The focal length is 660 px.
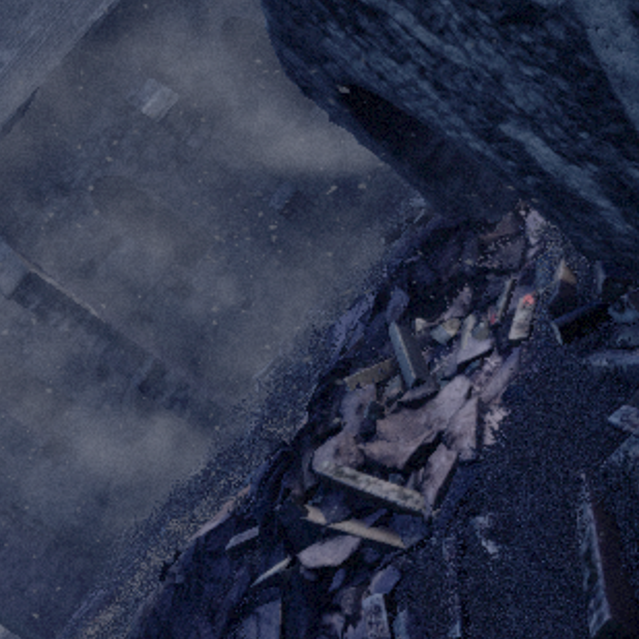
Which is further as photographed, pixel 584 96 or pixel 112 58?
pixel 112 58

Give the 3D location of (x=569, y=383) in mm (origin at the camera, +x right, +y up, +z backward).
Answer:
(1934, -471, -5059)

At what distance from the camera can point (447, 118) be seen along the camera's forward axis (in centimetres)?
490

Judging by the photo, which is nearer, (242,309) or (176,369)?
(176,369)

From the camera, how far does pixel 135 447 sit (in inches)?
582

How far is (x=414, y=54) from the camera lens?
13.7ft

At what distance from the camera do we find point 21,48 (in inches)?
530

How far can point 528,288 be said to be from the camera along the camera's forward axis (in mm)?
7014

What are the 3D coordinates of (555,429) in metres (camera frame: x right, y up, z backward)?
(1.70, -0.76, -4.75)

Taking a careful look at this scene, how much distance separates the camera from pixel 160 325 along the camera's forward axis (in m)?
14.4

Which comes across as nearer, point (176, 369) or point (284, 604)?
point (284, 604)

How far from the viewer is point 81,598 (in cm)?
1455

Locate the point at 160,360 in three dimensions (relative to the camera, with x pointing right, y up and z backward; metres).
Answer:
(-3.06, -0.72, -13.32)

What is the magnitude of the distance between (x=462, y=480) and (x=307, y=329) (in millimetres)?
7373

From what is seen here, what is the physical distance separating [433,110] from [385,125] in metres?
3.08

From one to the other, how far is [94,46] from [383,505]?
11250mm

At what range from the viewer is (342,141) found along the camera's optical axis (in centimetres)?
1432

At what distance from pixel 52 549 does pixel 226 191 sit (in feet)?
26.9

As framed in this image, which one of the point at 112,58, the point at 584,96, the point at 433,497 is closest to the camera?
the point at 584,96

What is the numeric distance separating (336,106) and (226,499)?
6106 millimetres

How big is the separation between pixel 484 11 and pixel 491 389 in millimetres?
4265

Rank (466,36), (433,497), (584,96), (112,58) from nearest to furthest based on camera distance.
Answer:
1. (584,96)
2. (466,36)
3. (433,497)
4. (112,58)

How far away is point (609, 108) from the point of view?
9.83ft
